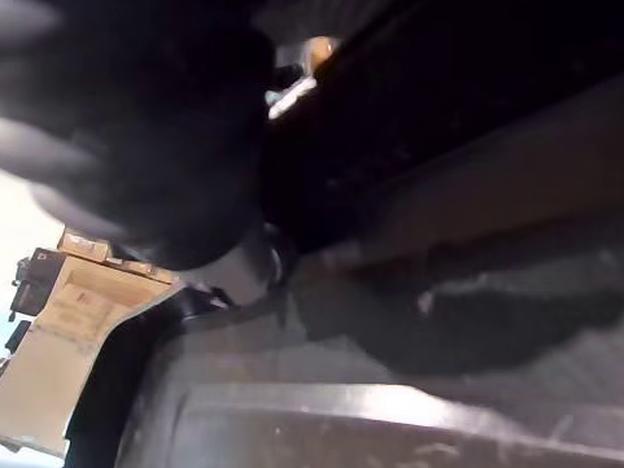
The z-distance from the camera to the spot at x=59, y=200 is 6.4 cm.
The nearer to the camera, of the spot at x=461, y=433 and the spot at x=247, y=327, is the spot at x=461, y=433.
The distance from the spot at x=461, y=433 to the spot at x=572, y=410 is 1.9 cm.
